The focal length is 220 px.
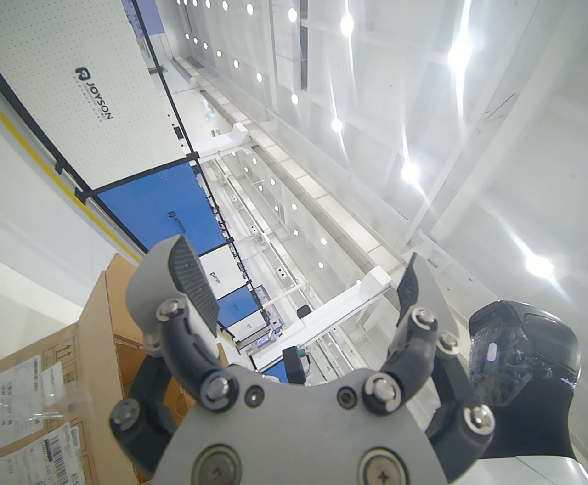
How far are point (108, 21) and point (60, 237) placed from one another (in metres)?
1.526

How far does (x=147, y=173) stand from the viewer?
2087 millimetres

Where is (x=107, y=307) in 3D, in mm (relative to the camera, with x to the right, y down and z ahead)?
(-219, 74, 239)

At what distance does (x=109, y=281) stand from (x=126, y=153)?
214.4 cm

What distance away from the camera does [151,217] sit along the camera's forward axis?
240.2 cm

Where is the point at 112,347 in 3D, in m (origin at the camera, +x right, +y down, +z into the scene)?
(-0.195, 0.110, 0.217)

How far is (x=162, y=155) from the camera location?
2.050m

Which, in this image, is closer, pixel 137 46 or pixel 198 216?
pixel 137 46

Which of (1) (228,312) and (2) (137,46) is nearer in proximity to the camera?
(2) (137,46)

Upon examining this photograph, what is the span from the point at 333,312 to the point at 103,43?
20.032ft

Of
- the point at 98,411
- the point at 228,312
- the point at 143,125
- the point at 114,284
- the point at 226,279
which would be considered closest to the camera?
the point at 98,411

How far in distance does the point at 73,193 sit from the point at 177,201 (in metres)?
0.882

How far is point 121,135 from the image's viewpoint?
1.776 m

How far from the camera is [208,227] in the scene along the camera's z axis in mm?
2913

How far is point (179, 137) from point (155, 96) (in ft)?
1.225

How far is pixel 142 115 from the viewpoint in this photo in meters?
1.762

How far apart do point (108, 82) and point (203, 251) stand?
2112 mm

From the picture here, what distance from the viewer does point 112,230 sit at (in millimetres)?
2207

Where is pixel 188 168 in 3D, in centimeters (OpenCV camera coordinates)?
(-116.1, -77.5, 225.4)

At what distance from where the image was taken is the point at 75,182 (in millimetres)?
1829

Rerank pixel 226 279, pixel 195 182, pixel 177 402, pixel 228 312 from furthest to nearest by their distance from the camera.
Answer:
1. pixel 228 312
2. pixel 226 279
3. pixel 195 182
4. pixel 177 402

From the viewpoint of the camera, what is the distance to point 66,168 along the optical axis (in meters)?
1.718
